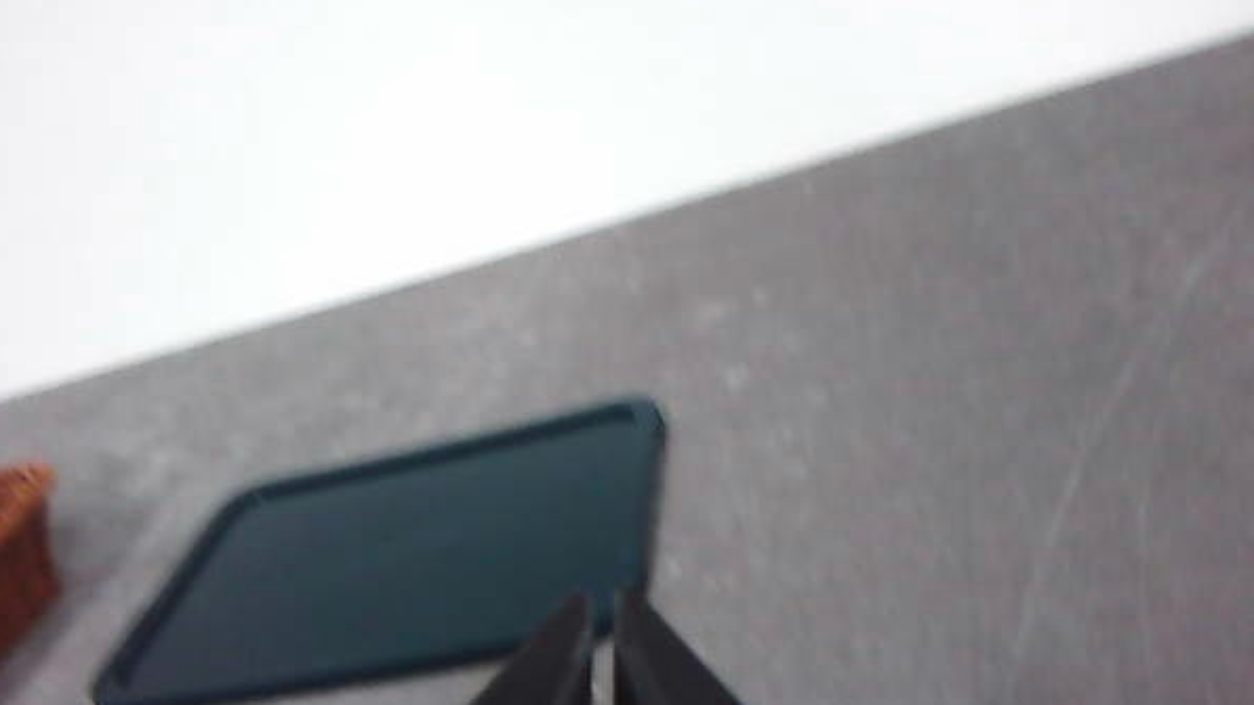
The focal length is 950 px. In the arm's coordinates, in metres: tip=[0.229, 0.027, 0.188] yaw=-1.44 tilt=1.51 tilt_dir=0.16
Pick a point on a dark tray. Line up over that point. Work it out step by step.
Dark tray: at (394, 573)
Where the gripper would land: below the picture
Error right in the picture ≈ -0.157 m
Error up in the picture ≈ 0.263 m
Picture right, in the arm's axes = (cos(yaw), sin(yaw)) = (cos(-1.44), sin(-1.44)) = (0.130, -0.991)
Picture up, in the arm's axes = (-sin(yaw), cos(yaw)) = (0.991, 0.130)
Move = error right × picture right + error up × picture up = -0.157 × (0.130, -0.991) + 0.263 × (0.991, 0.130) = (0.240, 0.190) m
New position = tip + move = (0.229, 0.027) + (0.240, 0.190) = (0.469, 0.217) m
Length of the move = √(0.240² + 0.190²) = 0.306 m
Already lined up (within 0.02 m)? 0.306 ≥ 0.02, so no
